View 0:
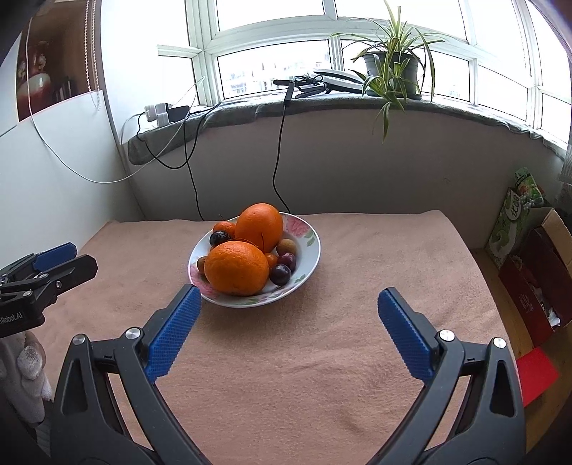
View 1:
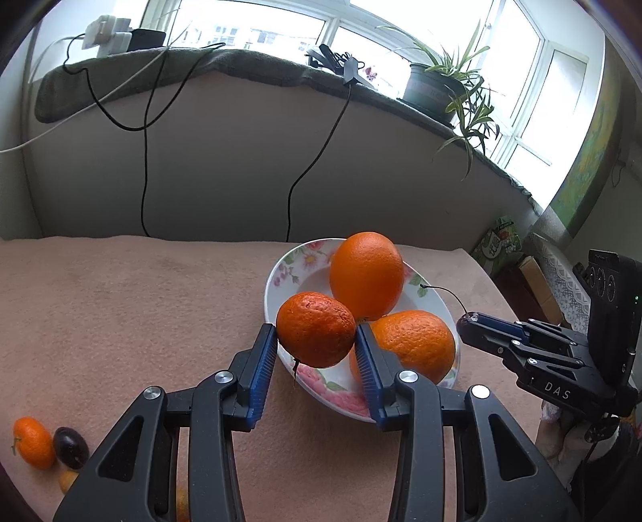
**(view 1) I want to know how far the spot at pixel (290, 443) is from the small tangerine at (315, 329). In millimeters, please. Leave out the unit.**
95

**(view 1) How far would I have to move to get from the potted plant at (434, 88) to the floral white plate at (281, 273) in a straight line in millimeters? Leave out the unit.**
491

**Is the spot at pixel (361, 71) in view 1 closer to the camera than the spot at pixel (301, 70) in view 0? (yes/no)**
yes

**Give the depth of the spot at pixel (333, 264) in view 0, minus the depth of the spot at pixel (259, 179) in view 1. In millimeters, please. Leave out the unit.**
-55

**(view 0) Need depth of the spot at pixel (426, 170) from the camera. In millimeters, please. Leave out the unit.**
446

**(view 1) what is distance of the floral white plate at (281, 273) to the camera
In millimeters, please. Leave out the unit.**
196

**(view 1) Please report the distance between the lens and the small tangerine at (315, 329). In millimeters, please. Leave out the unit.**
100

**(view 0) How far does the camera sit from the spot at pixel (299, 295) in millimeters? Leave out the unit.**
256

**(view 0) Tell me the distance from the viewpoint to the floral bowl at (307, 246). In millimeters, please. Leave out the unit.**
293

